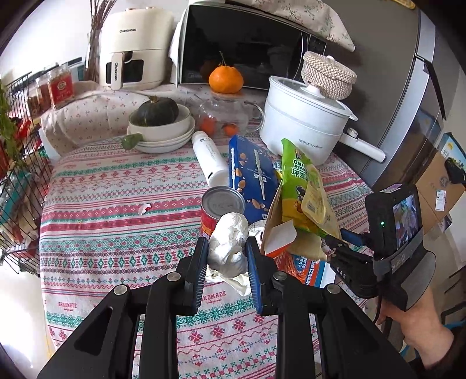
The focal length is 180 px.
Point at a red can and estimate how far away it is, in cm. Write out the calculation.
Location: (220, 200)
Edge pixels: (201, 219), (238, 192)
Size in the image = √((238 − 201)² + (219 − 192)²) = 46 px
Actual size ≈ 5.3 cm
Distance = focal length × actual size / size in the image = 180 × 5.3 / 46 = 20.7 cm
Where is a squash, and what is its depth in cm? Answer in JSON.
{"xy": [159, 111], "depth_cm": 32.5}
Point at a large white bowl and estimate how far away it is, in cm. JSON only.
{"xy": [172, 131], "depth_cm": 32.8}
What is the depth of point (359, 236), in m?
0.207
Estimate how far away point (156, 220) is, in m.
0.256
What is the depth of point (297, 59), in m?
0.390
